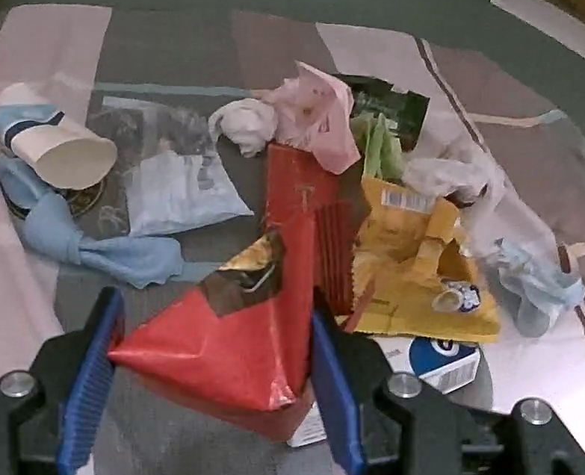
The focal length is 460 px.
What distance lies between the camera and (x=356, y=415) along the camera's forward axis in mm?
77

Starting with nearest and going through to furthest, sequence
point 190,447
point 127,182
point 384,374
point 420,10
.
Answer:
point 384,374 < point 190,447 < point 127,182 < point 420,10

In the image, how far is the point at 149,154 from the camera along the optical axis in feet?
1.14

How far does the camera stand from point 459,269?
300 mm

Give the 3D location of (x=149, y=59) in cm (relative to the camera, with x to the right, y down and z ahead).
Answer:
(-14.6, -18.5, 43.6)

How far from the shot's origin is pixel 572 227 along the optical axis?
1.394 ft

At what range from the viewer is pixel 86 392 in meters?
0.08

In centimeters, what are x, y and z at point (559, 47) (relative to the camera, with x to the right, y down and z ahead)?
(63.9, -40.3, 86.5)

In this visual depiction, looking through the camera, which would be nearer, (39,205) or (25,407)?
(25,407)

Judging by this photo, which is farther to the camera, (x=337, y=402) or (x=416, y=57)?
(x=416, y=57)

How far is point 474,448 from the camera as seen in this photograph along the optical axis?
0.07 meters

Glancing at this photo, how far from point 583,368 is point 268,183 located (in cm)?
30.4

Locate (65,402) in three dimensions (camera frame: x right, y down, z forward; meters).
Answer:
(-0.039, 0.031, 0.071)

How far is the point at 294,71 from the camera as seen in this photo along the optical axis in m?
0.48

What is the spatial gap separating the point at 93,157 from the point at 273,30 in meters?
0.34

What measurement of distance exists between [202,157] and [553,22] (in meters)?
1.18

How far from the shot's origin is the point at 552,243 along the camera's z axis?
379 millimetres

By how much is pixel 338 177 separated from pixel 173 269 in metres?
0.14

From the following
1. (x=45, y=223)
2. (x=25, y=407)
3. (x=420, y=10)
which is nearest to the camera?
(x=25, y=407)

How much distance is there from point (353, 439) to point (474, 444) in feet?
0.08

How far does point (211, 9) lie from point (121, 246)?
416 mm

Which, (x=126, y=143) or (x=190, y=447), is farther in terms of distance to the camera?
(x=126, y=143)

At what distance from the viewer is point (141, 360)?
0.10m
